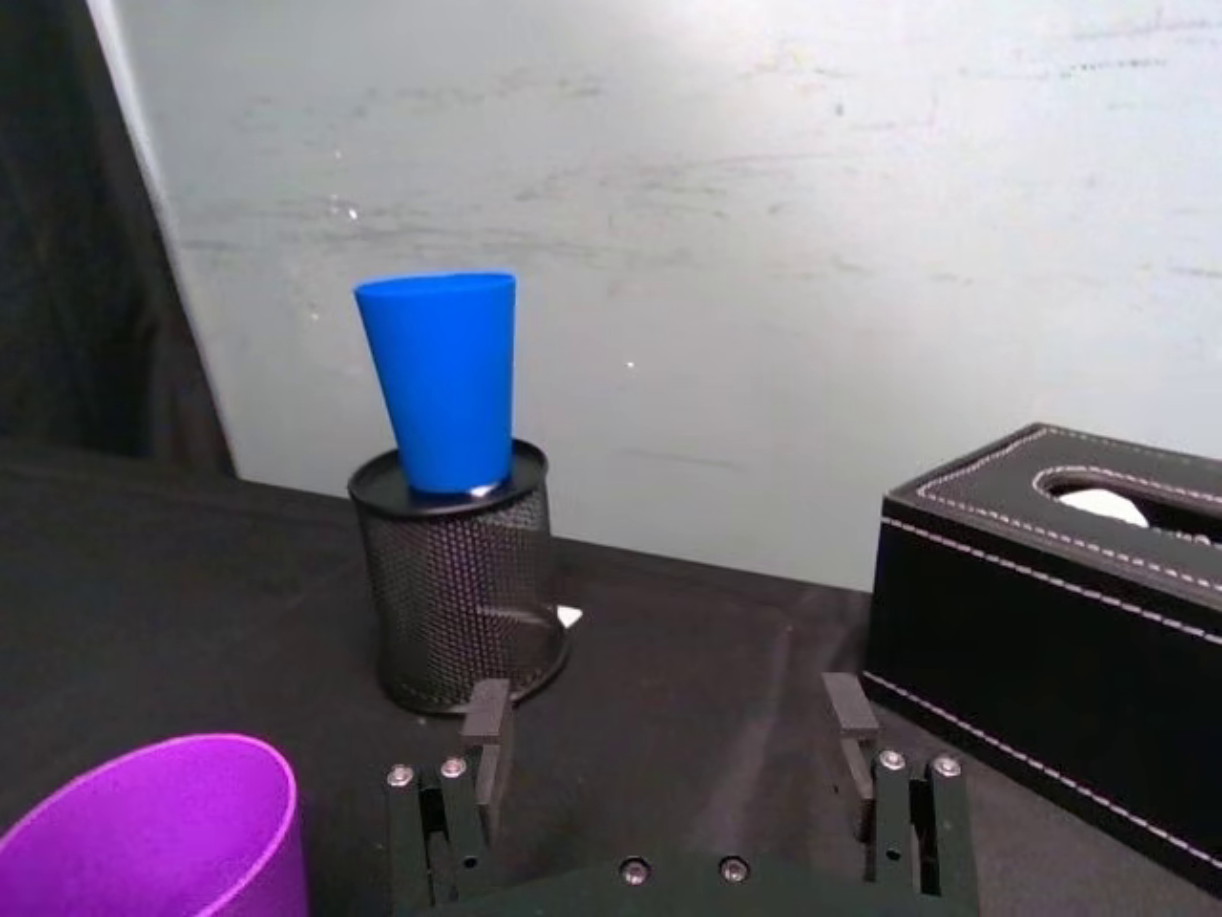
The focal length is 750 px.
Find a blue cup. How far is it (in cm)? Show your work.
Location: (440, 333)
Edges: (380, 383), (510, 383)
Span in pixels = 510 − 380 = 130 px
Actual span ≈ 5.0 cm
Depth = focal length × actual span / span in pixels = 750 × 5.0 / 130 = 28.8 cm
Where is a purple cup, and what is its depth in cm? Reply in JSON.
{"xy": [180, 830], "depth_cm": 19.1}
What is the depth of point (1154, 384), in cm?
53.0
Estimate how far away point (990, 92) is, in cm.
51.2
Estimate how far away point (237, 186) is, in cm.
86.4
